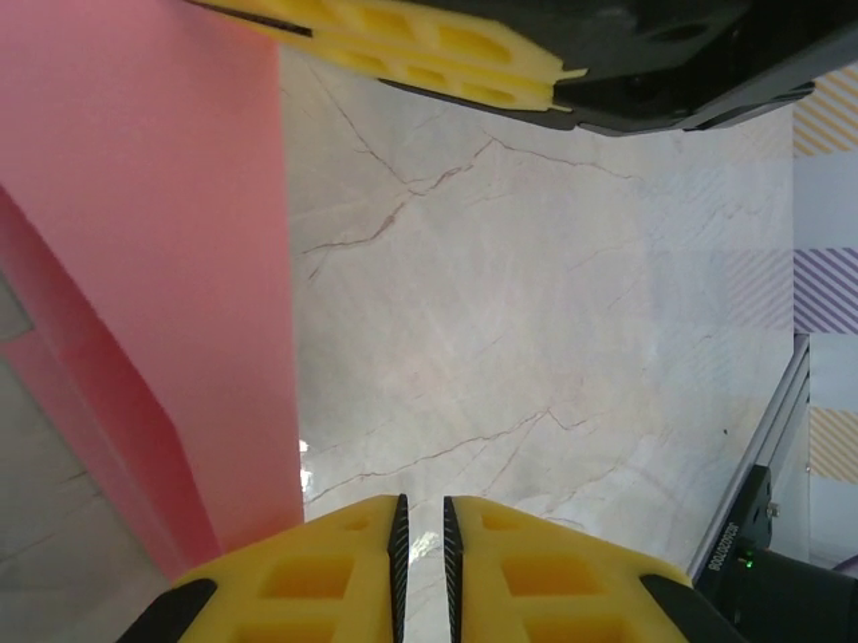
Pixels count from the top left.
Q: Along the gripper's pointing direction, how far is the fingertip plane from the black bracket at pixel x=746, y=540 in cm? Answer in a sentence.
A: The gripper's remaining advance to be level with the black bracket at pixel x=746, y=540 is 17.4cm.
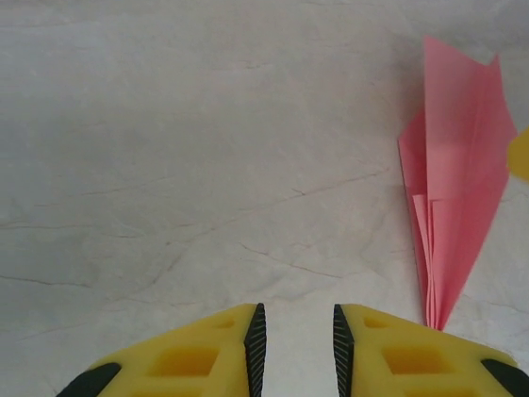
Q: Along the gripper's pointing direction, how far is the fingertip plane from the plane at pixel x=462, y=201 in cm? Answer in a sentence.
A: The gripper's remaining advance to be level with the plane at pixel x=462, y=201 is 14.3cm.
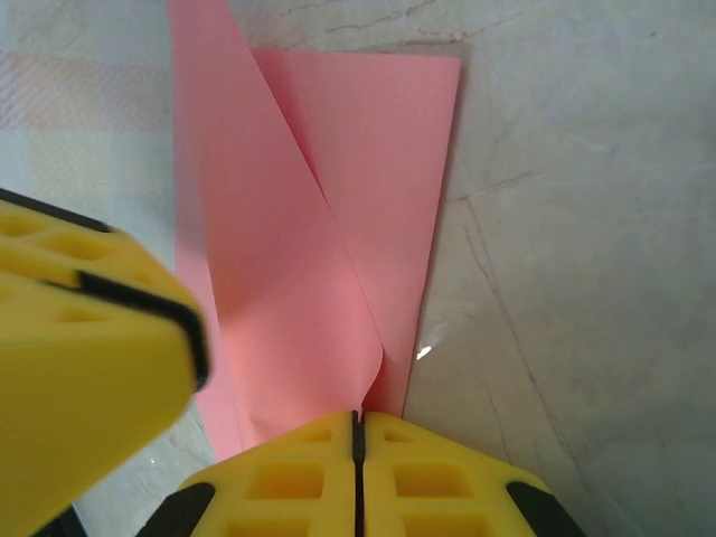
Q: Along the gripper's pointing direction, how far is the fingertip plane from the paper plane at pixel x=369, y=168 in cm? Answer in a sentence.
A: The gripper's remaining advance to be level with the paper plane at pixel x=369, y=168 is 1.3cm.
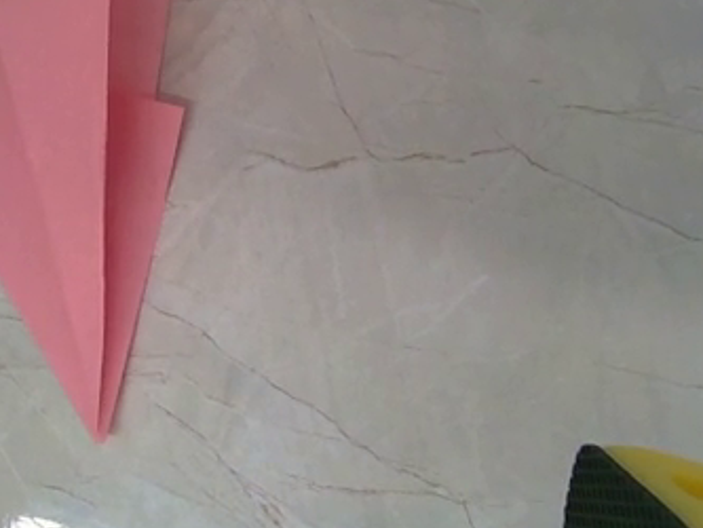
Q: Along the gripper's pointing direction, how far is the fingertip plane from the paper plane at pixel x=45, y=93 in cm? Answer in a sentence.
A: The gripper's remaining advance to be level with the paper plane at pixel x=45, y=93 is 14.7cm.
